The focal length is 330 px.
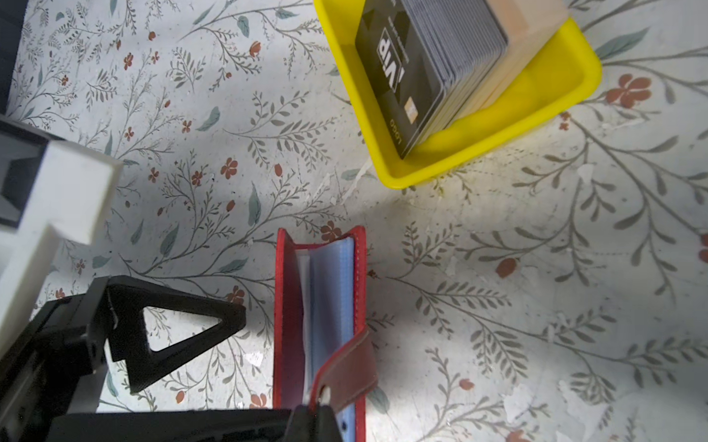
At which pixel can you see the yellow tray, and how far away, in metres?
(473, 151), 0.155 metres

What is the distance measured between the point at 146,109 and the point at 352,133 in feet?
0.737

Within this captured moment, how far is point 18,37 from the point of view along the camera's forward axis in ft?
1.568

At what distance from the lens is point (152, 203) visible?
286 millimetres

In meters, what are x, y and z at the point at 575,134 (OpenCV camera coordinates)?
(0.107, -0.039, 0.178)

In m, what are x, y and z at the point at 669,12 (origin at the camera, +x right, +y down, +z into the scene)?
(0.143, -0.088, 0.173)

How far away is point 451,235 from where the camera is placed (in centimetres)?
19.0

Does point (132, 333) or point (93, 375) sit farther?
point (132, 333)

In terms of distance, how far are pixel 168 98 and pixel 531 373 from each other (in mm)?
340

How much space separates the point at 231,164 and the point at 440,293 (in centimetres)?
17.9

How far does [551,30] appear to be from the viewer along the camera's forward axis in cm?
15.1

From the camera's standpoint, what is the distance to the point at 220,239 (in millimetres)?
251

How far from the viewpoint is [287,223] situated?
23.1 cm

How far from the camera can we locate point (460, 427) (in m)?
0.173

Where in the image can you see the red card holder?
(319,315)

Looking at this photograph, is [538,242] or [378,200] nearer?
[538,242]

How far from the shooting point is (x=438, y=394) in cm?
17.9

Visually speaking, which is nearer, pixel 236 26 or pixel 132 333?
pixel 132 333

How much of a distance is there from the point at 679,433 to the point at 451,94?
16.3 cm
